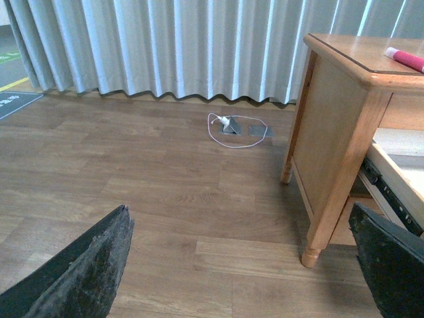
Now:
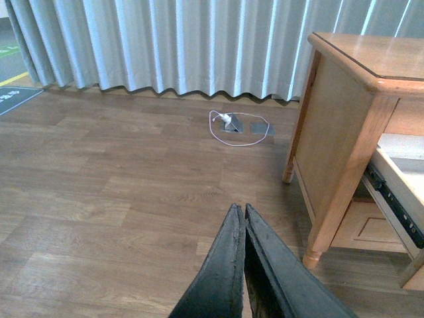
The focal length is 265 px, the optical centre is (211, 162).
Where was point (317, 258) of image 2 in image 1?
[315, 256]
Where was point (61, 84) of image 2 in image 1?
[61, 88]
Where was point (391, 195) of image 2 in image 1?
[387, 188]
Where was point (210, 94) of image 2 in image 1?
[208, 97]
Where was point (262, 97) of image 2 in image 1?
[259, 100]
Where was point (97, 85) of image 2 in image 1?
[97, 89]
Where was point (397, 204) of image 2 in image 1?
[393, 196]
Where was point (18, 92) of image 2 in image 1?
[18, 97]
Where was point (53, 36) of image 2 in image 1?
[53, 41]
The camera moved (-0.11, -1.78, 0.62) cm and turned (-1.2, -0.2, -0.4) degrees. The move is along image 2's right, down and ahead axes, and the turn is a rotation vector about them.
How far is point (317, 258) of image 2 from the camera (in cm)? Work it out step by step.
Same point in image 1: (315, 256)
Lens distortion: small
Without the rotation = (315, 256) rotated by (1.2, 0.2, 0.4) degrees = (315, 251)
Shift in y = 251 - 258 = -7 px, too small to triangulate
Depth ≈ 65.6 cm
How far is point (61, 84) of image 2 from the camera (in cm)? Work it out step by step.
Same point in image 1: (61, 88)
Lens distortion: small
Without the rotation = (61, 88) rotated by (1.2, 0.2, 0.4) degrees = (62, 81)
Shift in y = 81 - 84 = -3 px, too small to triangulate
Depth ≈ 166.5 cm
